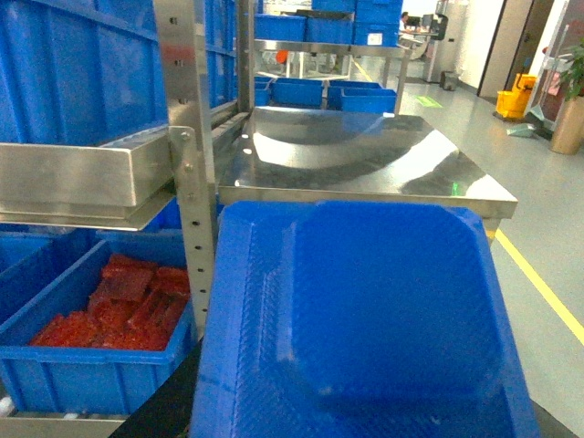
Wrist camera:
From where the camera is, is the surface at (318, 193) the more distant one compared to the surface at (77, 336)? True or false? False.
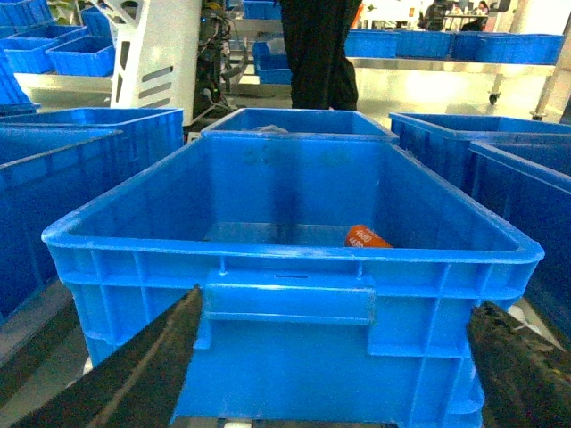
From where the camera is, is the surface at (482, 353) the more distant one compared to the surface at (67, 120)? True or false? False.
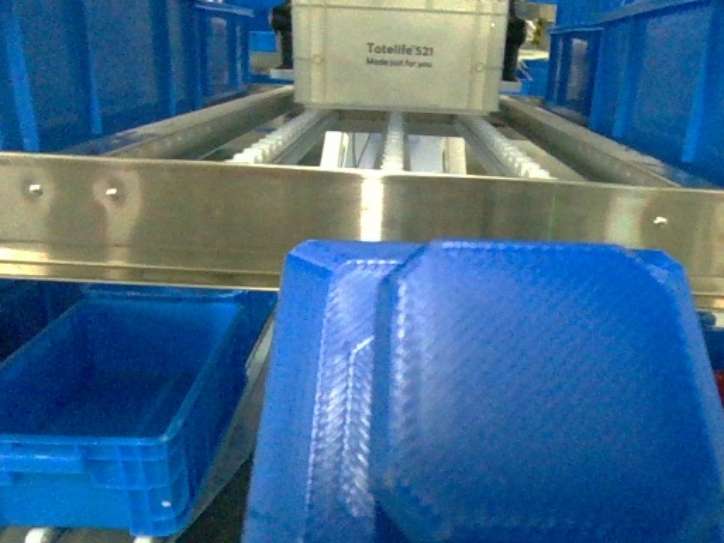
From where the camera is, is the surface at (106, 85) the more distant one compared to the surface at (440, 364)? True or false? True.
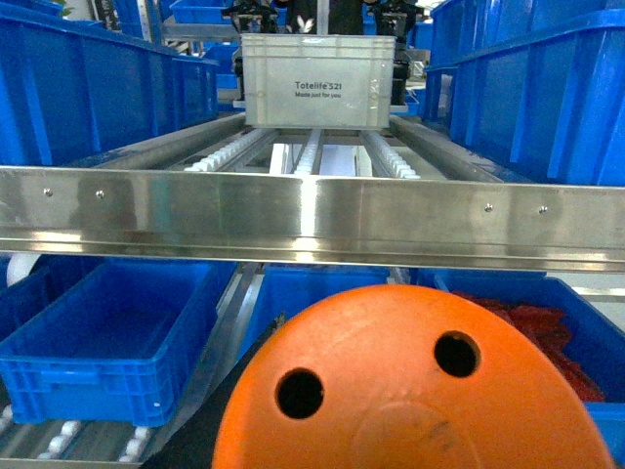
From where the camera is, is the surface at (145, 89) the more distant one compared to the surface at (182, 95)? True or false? False.
